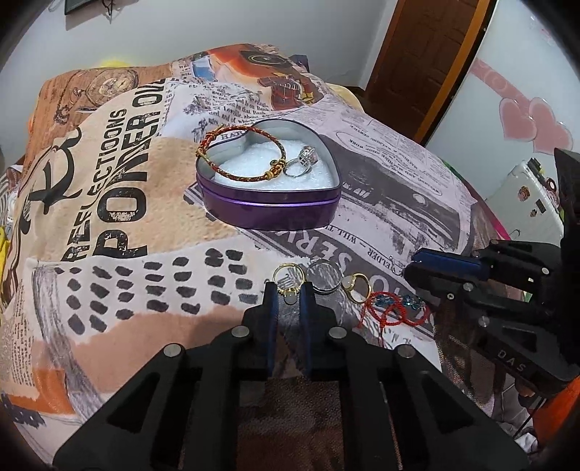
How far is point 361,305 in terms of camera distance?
0.123m

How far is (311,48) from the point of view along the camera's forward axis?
3.998ft

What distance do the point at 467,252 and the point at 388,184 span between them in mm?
99

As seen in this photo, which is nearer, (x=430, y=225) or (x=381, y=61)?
(x=430, y=225)

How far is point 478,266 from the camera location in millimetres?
105

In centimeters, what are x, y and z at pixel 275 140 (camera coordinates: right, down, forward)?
(-1.2, -7.2, 16.3)

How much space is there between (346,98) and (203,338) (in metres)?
0.516

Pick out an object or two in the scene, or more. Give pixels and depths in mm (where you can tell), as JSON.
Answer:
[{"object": "gold ring", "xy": [288, 278]}, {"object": "shiny silver ring", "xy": [303, 163]}, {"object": "printed cloth", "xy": [108, 217], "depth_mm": 120}, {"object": "heart tin", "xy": [268, 207], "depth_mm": 133}, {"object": "braided red-and-gold cord bracelet", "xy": [239, 154]}]

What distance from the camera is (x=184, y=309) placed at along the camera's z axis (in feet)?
0.340

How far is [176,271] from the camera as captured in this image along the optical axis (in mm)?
119

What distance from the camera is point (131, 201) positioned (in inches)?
5.29

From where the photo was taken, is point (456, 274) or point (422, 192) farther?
point (422, 192)

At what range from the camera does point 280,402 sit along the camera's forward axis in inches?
3.10

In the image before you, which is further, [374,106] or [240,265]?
[374,106]

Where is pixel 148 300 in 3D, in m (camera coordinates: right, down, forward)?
(-0.076, 0.036, 0.098)

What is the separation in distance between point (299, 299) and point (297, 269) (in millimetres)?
25

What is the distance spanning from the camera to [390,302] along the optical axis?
0.126 meters

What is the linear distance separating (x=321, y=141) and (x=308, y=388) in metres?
0.166
